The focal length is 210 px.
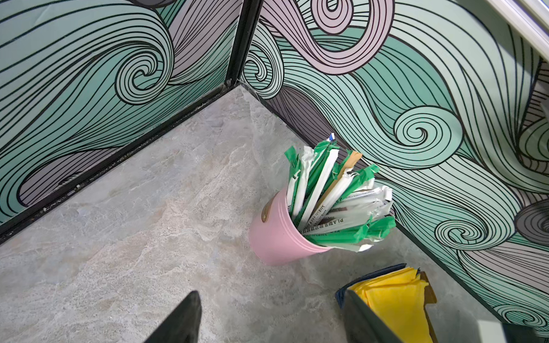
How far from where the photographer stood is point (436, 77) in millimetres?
385

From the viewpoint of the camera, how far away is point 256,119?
52.6 centimetres

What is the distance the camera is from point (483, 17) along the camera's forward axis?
1.042ft

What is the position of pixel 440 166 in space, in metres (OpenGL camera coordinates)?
(0.374, 0.009, -0.469)

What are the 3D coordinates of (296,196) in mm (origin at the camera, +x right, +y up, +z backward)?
(31, -34, -288)

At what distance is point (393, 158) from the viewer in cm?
51.3

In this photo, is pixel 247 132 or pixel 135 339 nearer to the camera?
pixel 135 339

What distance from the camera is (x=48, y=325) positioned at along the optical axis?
237 mm

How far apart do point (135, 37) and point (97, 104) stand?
4.26 inches

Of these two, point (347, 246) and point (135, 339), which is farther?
point (135, 339)

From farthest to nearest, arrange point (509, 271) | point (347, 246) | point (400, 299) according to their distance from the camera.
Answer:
point (509, 271), point (400, 299), point (347, 246)

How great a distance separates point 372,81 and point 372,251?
36.0 centimetres

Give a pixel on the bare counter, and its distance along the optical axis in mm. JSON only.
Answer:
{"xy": [125, 215], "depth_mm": 320}

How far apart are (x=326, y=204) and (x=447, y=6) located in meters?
0.342

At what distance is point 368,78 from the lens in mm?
441

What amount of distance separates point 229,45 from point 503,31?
1.610ft

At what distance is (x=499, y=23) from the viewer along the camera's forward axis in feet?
1.028

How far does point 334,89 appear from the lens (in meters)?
0.488

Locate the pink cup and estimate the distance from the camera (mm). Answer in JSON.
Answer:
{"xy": [275, 237], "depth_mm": 299}
